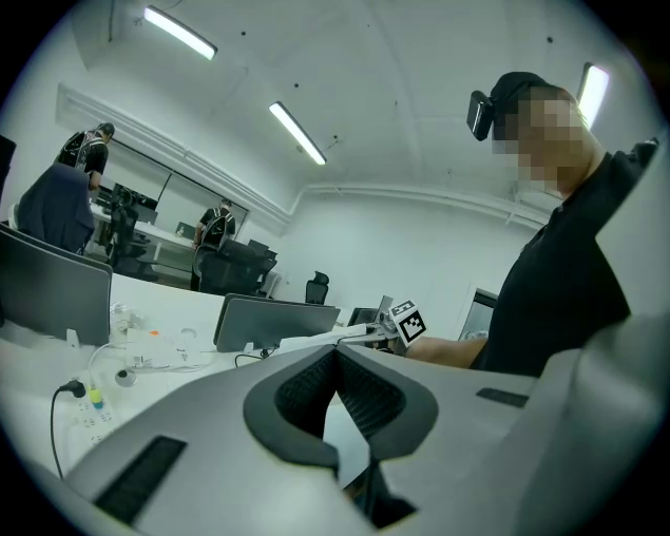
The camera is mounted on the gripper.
**Question:** What depth does the camera see the spot at pixel column 305, row 144 at, in feet?
**Answer:** It's about 6.7 ft away.

**Question:** The spot at pixel column 305, row 144 to the spot at pixel column 292, row 394, how far, in feet?
**Answer:** About 9.2 ft.

**Question:** Distance of the spot at pixel column 387, row 263 from the lens, in feet?
**Answer:** 8.3 ft from the camera.

